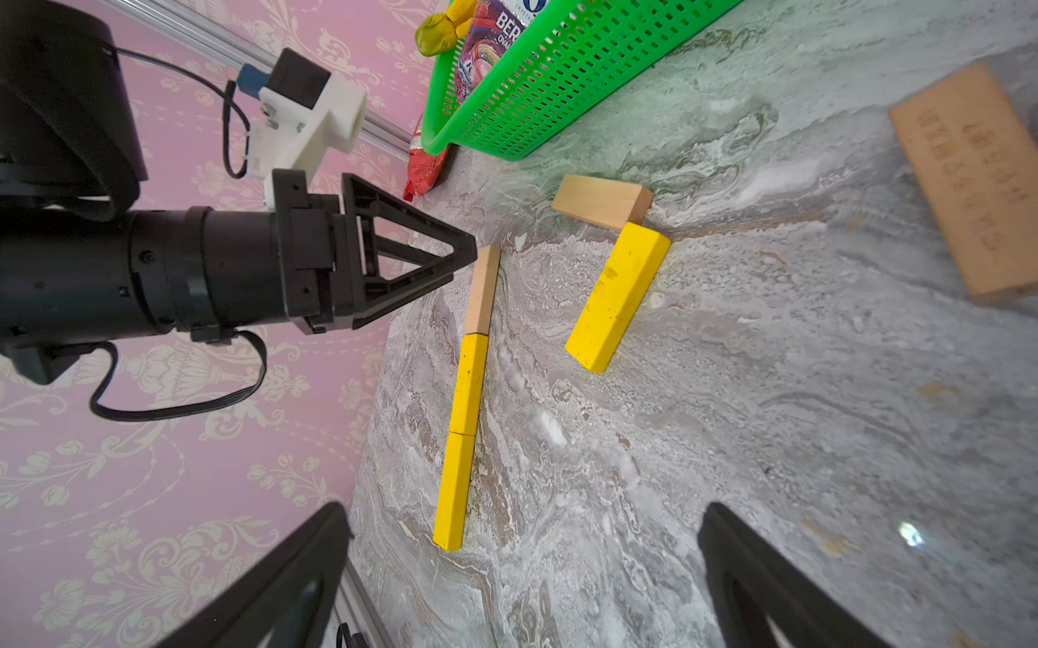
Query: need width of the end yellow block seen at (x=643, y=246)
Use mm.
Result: Around 31 millimeters
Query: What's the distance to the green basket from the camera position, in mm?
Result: Around 250 millimeters
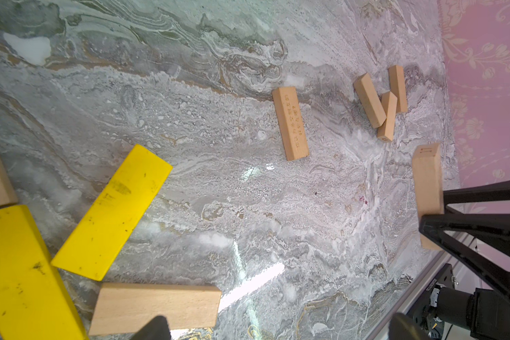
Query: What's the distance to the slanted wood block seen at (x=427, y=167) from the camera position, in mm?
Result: Around 159 millimeters
